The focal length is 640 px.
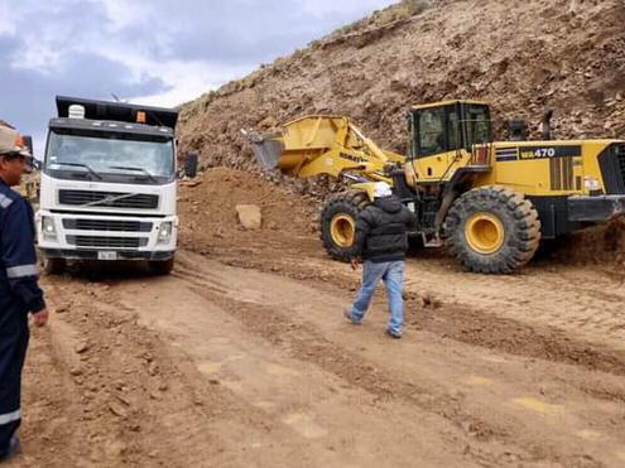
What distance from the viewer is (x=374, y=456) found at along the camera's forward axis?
13.5 feet

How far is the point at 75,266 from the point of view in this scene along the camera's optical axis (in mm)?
11188

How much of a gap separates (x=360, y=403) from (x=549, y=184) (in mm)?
6830

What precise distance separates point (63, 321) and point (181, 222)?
1003 cm

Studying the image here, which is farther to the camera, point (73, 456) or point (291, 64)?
point (291, 64)

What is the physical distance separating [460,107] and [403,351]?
20.2 feet

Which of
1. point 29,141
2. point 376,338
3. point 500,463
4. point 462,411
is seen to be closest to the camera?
point 500,463

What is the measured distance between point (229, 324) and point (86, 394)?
234 centimetres

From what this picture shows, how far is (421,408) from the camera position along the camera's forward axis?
4.93m

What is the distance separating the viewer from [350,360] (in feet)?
19.8

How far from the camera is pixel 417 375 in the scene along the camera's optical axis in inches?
223

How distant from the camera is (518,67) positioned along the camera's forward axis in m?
16.1

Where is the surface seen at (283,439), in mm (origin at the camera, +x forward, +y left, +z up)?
(4329, 198, -1401)

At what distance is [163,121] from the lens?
38.5 ft

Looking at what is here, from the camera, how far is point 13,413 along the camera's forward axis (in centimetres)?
392

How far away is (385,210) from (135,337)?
9.87 feet

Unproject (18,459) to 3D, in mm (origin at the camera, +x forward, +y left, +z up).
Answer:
(4020, 1872, -1438)

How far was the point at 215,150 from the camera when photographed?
77.8 ft

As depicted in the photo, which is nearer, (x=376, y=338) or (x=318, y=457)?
(x=318, y=457)

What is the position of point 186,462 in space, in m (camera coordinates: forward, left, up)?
(4.01, 0.80, -1.45)

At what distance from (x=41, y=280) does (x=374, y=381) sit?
256 inches

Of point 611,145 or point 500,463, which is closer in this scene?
point 500,463

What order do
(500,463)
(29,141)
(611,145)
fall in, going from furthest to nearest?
(611,145)
(29,141)
(500,463)
